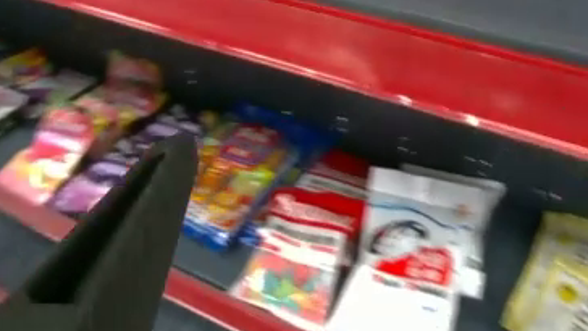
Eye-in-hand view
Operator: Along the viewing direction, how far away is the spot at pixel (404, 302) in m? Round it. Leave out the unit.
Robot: 0.58
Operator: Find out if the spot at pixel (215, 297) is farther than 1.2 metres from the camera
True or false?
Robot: False
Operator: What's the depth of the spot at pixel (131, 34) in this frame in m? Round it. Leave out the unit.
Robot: 0.93
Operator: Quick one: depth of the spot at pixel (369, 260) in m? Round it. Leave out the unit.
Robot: 0.62
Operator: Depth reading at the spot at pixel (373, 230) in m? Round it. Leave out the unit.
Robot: 0.64
